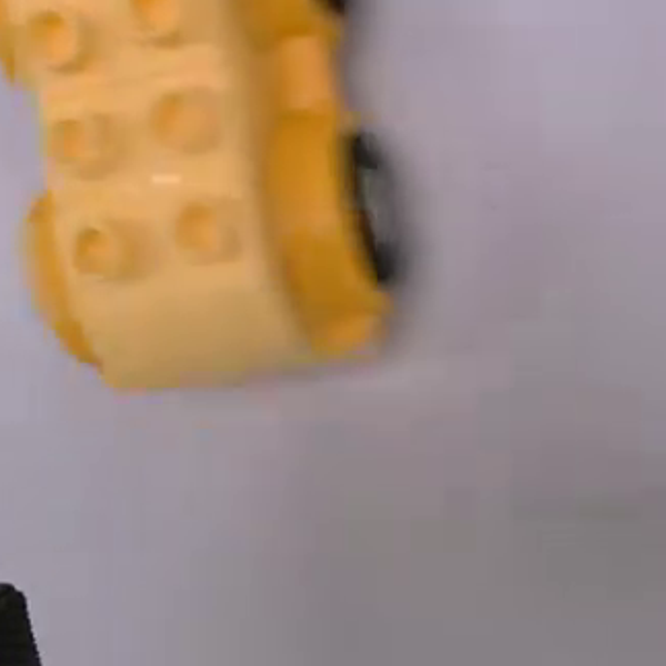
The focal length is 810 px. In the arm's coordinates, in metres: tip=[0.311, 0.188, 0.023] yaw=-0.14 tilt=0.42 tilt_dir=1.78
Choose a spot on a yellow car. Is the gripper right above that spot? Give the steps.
Yellow car: at (165, 137)
Spot straight below the gripper: (467, 493)
Error right in the image ≈ -0.039 m
Error up in the image ≈ 0.062 m
Image right, in the arm's axes = (cos(yaw), sin(yaw)) = (cos(-0.14), sin(-0.14)) = (0.990, -0.140)
Image up, in the arm's axes = (-sin(yaw), cos(yaw)) = (0.140, 0.990)
Move = error right × image right + error up × image up = -0.039 × (0.990, -0.140) + 0.062 × (0.140, 0.990) = (-0.030, 0.067) m
Goal = tip + move = (0.311, 0.188) + (-0.030, 0.067) = (0.281, 0.255) m
Distance to move = √((-0.030)² + 0.067²) = 0.073 m
Lined up (within 0.02 m)? 0.073 ≥ 0.02, so no
